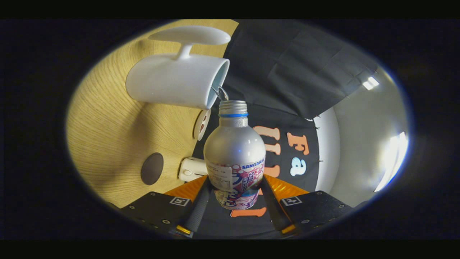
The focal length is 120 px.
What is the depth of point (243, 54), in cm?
61.0
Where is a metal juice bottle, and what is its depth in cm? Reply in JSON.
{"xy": [235, 151], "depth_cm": 9.8}
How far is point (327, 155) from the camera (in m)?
1.267
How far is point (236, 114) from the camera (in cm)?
10.3
